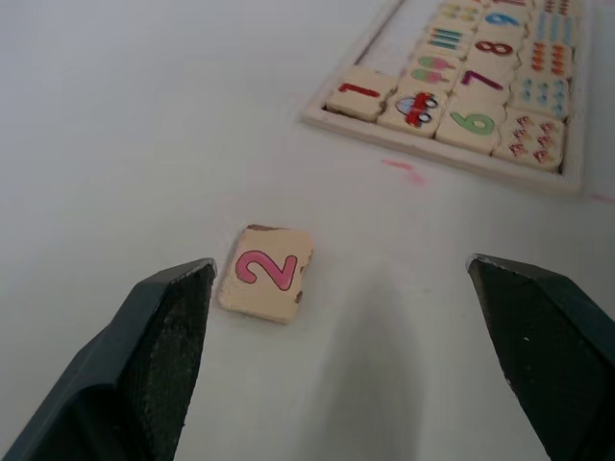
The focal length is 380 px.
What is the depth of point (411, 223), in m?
0.15
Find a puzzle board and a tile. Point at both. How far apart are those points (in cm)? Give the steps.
Puzzle board: at (473, 85), depth ≈ 20.0 cm
Tile: at (261, 283), depth ≈ 13.3 cm
Difference in the image plane ≈ 14.0 cm
Depth difference = 20.0 - 13.3 = 6.7 cm
Distance = √(difference in the image plane² + depth difference²) = √(14.0² + 6.7²) = 15.5 cm
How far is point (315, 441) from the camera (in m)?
0.10
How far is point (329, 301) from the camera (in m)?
0.13
